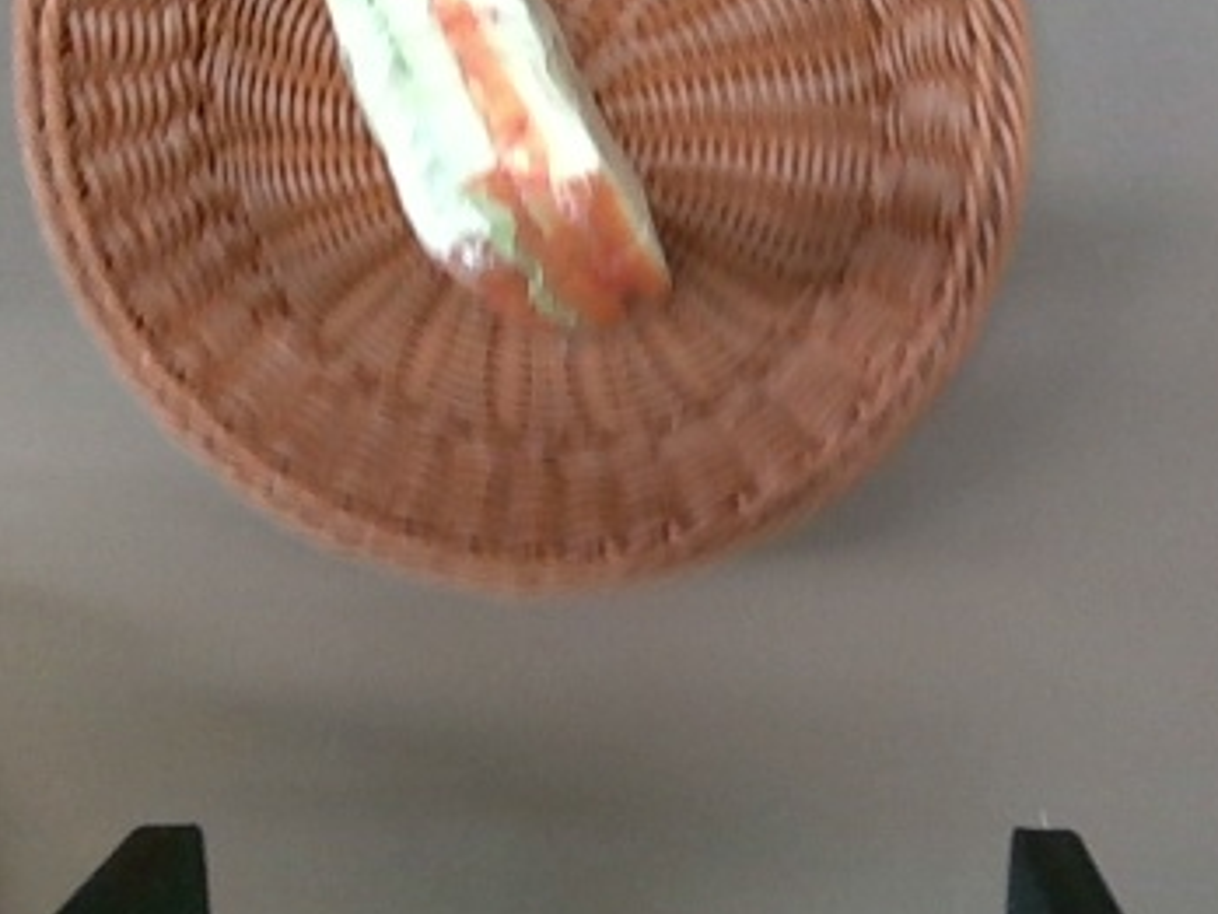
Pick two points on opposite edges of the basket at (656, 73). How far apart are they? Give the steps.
True size ≈ 28.9 cm
Edges: (19, 73), (1027, 73)
Size in the image = 1027 - 19 = 1008 px
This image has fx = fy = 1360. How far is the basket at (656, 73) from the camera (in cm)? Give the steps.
Distance from the camera = focal length * true size / size in the image = 1360 * 28.9 / 1008 = 39.0 cm
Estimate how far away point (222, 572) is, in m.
0.504
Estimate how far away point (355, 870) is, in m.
0.543
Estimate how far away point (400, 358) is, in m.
0.456
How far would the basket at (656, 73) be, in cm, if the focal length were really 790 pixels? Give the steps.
Distance from the camera = focal length * true size / size in the image = 790 * 28.9 / 1008 = 22.6 cm
